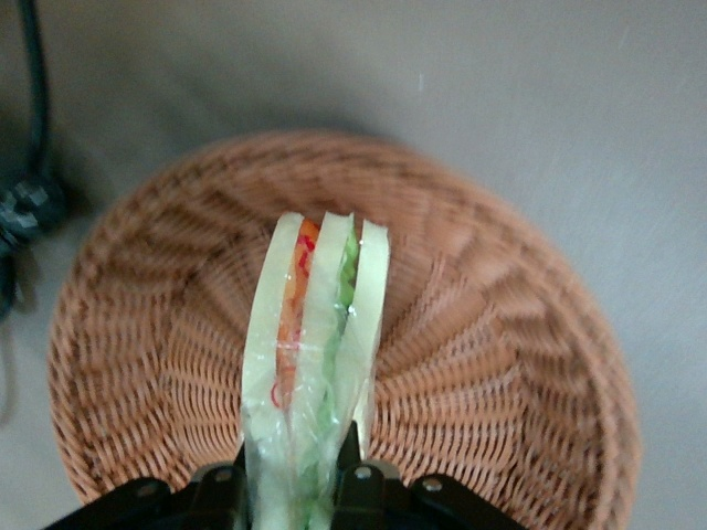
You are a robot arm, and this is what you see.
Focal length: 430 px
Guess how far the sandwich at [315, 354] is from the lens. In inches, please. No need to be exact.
6

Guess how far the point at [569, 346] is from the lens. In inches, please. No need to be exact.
7

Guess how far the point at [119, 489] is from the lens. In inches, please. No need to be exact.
4

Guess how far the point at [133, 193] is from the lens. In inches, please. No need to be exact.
8

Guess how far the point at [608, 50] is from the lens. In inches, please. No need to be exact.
8

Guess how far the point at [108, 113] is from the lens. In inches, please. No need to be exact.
10

